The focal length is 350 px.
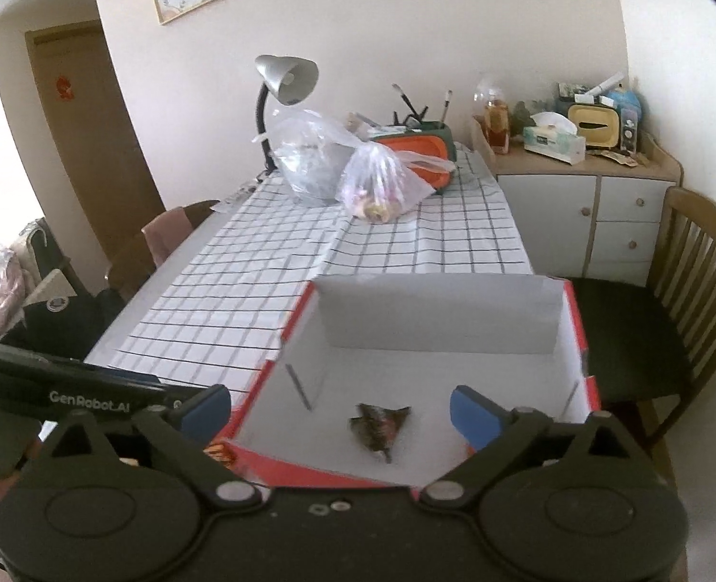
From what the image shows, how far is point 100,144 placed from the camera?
1.85 metres

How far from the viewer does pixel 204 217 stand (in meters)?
1.01

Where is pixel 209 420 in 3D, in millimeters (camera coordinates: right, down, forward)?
(-48, 42, 103)

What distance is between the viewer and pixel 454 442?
313mm

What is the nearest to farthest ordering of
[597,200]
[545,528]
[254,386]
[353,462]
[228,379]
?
[545,528] → [254,386] → [353,462] → [228,379] → [597,200]

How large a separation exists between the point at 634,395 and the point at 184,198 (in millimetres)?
1626

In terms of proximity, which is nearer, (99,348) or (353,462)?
(353,462)

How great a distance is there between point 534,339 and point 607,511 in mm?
352

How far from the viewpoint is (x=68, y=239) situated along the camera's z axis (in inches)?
64.45

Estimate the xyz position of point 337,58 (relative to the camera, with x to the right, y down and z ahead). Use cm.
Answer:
(-5.6, -72.2, 93.6)

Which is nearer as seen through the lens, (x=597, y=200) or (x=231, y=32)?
(x=597, y=200)

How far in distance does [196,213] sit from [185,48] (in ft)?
2.07

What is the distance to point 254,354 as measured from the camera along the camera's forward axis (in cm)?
46.8

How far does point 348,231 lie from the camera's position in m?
0.69

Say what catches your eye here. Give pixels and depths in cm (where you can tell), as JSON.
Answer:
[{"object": "wooden chair", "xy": [684, 277]}, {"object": "orange container", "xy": [421, 151], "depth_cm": 69.2}, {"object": "white cabinet", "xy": [588, 206], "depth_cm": 76.8}, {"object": "desk lamp", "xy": [283, 91], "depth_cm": 77.3}]

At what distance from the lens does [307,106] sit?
3.431 feet

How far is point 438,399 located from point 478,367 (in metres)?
0.06

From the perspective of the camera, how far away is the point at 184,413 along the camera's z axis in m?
0.09
